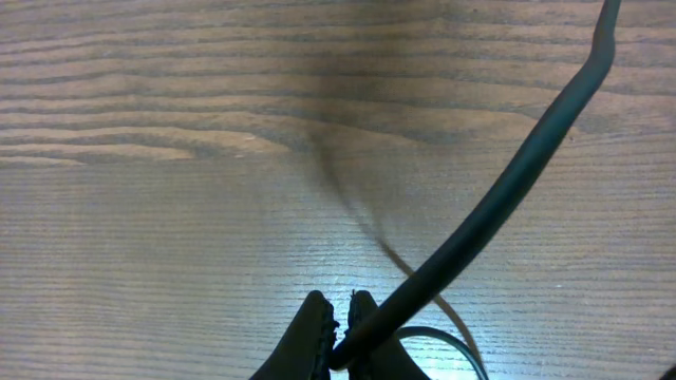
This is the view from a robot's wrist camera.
**Question:** Find the depth of the dark wood-grain bench located at (160, 127).
**Answer:** 8.3 inches

**Question:** Say the depth of pixel (238, 209).
**Answer:** 8.1 inches

**Question:** What's the as-the-crow-flies distance from pixel (229, 94) to the dark wood-grain bench located at (160, 127)?
**Answer:** 1.9 inches

**Question:** is pixel (324, 99) closer than 12 inches to the camera
Write 1 for yes and 0 for no.
**Answer:** 1

